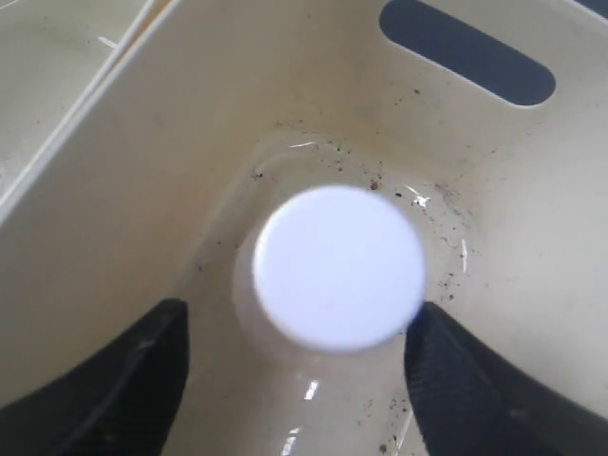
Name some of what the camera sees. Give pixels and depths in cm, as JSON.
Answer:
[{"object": "bottle", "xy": [337, 267], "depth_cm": 10.3}]

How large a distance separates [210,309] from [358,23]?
6.15 inches

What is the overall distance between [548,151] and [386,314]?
0.136m

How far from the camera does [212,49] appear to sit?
0.533ft

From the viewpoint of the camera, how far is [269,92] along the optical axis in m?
0.228

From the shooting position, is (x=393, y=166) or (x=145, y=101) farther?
(x=393, y=166)

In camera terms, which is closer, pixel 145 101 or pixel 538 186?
pixel 145 101

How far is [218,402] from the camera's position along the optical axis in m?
0.232

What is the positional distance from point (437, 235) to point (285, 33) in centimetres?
14.4

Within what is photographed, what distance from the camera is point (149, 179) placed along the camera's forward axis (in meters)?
0.165

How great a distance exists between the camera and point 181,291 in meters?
0.245

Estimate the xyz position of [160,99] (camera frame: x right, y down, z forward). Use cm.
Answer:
(-4.5, -3.4, 14.8)

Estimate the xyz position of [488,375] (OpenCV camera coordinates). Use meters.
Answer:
(0.033, 0.029, 0.083)

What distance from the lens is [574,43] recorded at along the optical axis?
0.163 m

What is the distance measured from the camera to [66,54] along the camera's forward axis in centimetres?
27.7

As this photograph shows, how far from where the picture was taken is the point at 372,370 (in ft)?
0.804

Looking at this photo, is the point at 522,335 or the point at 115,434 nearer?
the point at 115,434
